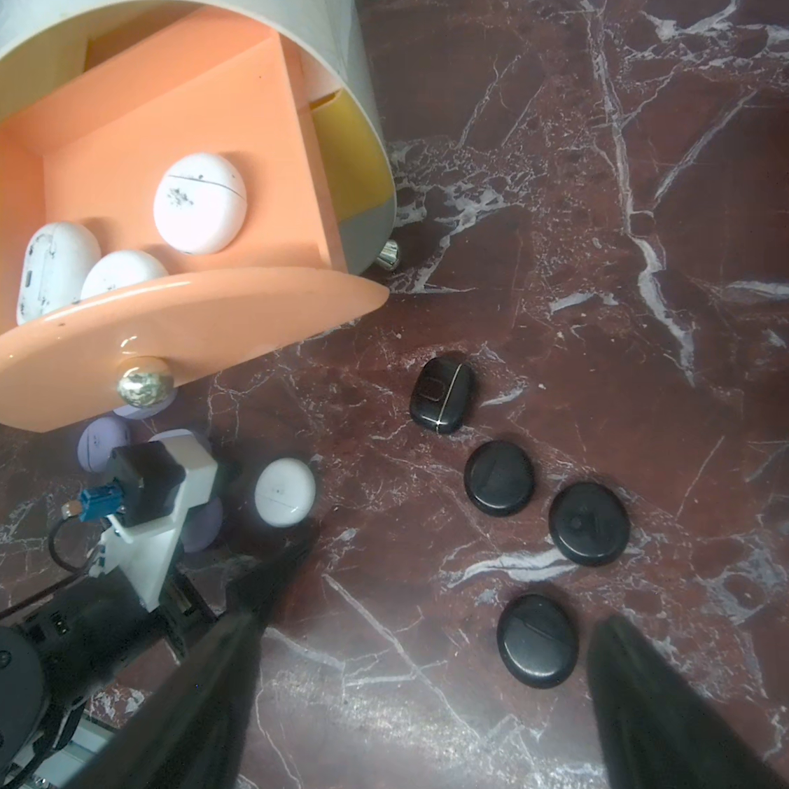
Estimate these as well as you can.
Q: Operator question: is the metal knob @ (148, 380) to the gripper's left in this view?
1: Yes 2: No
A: 1
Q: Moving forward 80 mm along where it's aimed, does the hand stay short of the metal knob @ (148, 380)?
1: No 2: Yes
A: 2
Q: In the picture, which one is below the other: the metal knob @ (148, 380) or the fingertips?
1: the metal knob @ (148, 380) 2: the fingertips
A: 2
